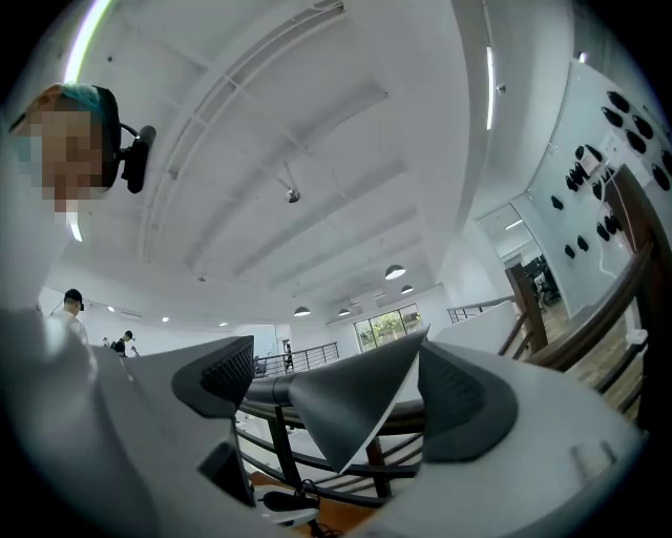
**Which is more close to camera, point <240, 161> or point <217, 265>?**
point <240, 161>

**Which is nearer to the camera, would you say: point <209, 251> or point <479, 273>?**
point <479, 273>

**From this vantage point, how far off is point <351, 164>, in meters? Roughly is fine. Digits only.**
2.5

**What is the Euclidean distance between point <479, 273> and point <236, 139>, in meters? Roughly is fine. Digits only.**
4.5

**Estimate depth: point <236, 139>. [meters] Roughly is fine. Digits only.**
1.7

**distance camera point <244, 254>
[meters] Roughly is fine. Digits only.**
3.9

**Quick check: how far is point <244, 254> from point <240, 161>, in meters? Roughly is fine. Digits only.**
2.5

